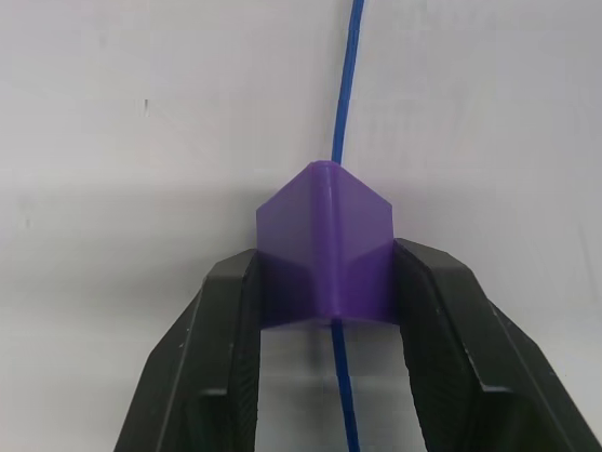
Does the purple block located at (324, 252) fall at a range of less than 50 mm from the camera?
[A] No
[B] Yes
[A]
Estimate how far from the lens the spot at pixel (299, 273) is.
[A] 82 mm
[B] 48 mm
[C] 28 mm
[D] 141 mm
[A]
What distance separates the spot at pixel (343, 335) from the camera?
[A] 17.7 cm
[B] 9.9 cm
[B]
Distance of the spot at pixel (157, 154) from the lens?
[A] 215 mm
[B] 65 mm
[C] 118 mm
[C]
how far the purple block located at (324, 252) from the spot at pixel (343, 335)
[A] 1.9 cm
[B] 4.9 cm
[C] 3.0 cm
[C]
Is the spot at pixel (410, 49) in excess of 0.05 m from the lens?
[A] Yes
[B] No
[A]
